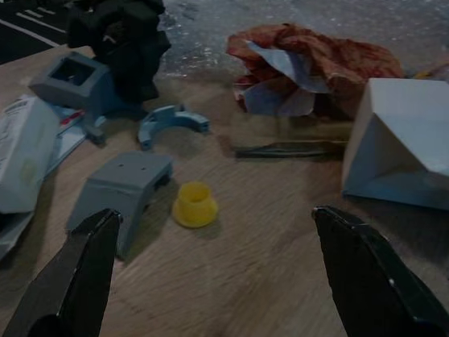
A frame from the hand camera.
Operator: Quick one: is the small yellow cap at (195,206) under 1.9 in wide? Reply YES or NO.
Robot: YES.
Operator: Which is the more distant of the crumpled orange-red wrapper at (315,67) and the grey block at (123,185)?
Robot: It would be the crumpled orange-red wrapper.
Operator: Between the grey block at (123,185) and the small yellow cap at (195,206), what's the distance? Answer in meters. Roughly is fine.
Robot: I get 0.05 m.
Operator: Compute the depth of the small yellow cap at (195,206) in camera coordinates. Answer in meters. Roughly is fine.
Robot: Approximately 0.21 m.
